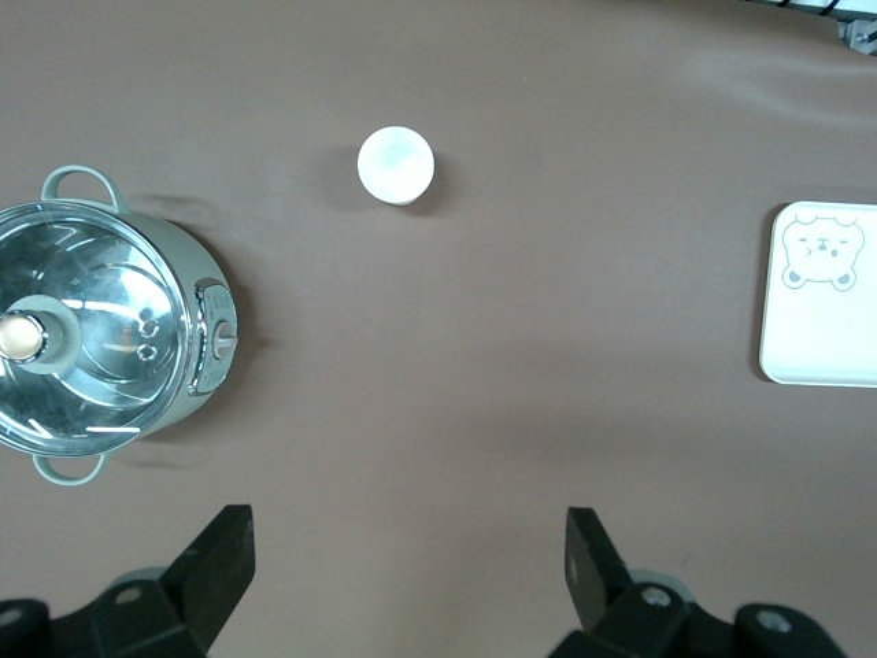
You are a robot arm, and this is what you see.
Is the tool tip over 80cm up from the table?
no

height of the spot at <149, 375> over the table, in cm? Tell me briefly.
Relative to the table, the height of the spot at <149, 375> is 6cm.

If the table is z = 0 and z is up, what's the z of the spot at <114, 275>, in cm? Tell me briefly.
Relative to the table, the height of the spot at <114, 275> is 6cm.

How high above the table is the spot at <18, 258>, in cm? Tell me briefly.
The spot at <18, 258> is 12cm above the table.

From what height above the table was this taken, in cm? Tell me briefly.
The lens's height over the table is 64cm.

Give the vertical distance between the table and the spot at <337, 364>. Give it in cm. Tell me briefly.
The spot at <337, 364> is 0cm above the table.

